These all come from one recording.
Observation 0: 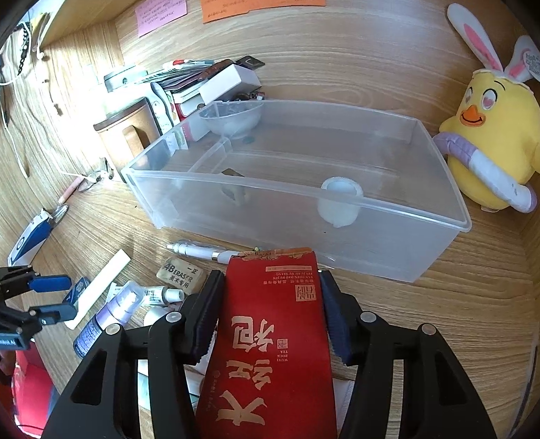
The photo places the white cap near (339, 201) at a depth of 104 millimeters.
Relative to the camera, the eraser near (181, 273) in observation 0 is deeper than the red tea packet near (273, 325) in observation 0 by 67 millimeters.
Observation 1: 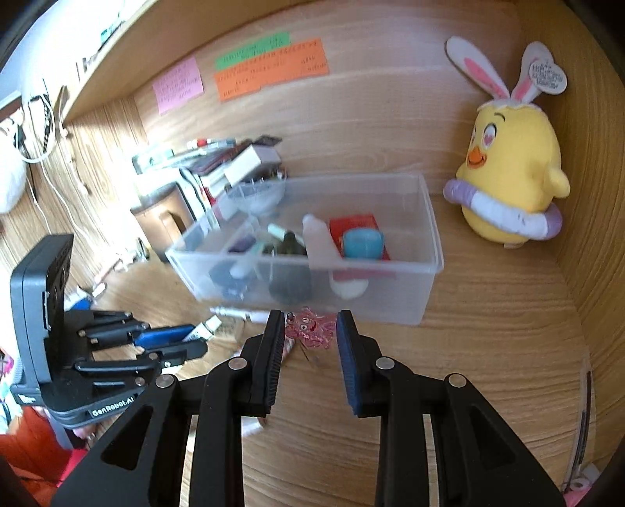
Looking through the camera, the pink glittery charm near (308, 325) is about 124 millimeters away.
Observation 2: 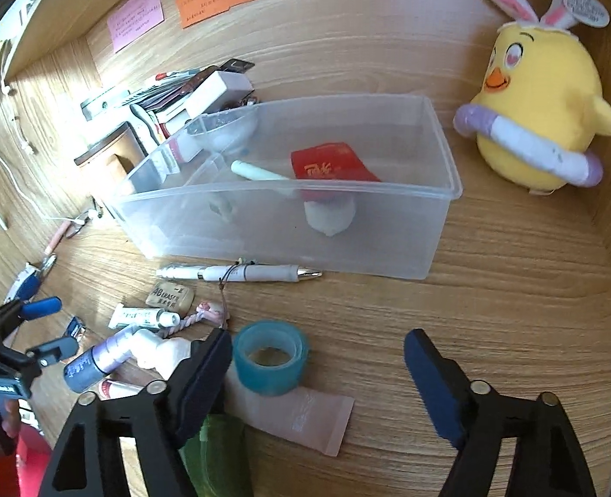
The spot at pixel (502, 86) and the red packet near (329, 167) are 176 millimeters apart.
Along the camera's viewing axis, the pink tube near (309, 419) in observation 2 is 118 millimeters out.
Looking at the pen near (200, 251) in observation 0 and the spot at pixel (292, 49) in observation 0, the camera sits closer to the pen near (200, 251) in observation 0.
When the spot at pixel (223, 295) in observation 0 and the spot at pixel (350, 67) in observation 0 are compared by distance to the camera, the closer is the spot at pixel (223, 295) in observation 0.
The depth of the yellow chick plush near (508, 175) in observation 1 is 166 millimeters.
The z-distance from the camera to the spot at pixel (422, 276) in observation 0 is 138 millimeters.
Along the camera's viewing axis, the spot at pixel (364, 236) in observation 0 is 119 millimeters out.
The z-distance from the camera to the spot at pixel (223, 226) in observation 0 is 167 millimeters.
